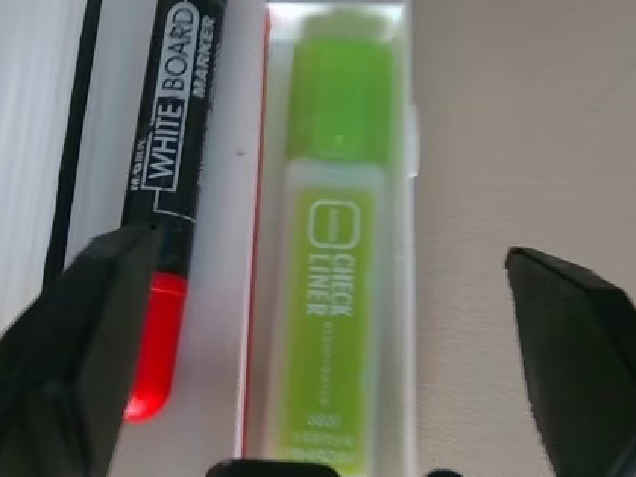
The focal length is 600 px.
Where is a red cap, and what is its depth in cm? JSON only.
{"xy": [158, 347], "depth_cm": 13.4}
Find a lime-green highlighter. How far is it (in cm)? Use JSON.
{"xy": [333, 263], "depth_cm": 13.7}
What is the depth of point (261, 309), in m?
0.142
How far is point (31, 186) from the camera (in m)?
0.141
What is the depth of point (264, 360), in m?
0.136
